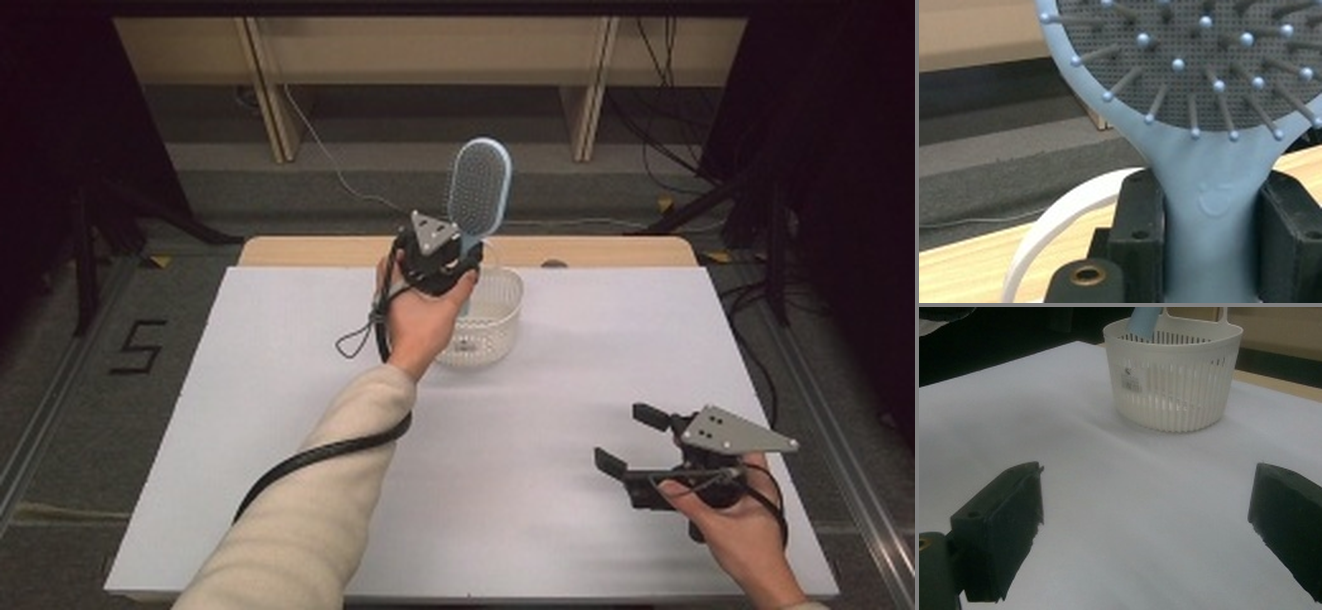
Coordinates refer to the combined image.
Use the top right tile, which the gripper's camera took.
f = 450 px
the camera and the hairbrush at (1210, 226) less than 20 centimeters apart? yes
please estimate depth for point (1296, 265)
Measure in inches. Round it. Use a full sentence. The distance from the camera to point (1296, 265) is 3 inches.
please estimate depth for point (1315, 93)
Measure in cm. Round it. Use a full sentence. The distance between the lens and point (1315, 93) is 8 centimeters.
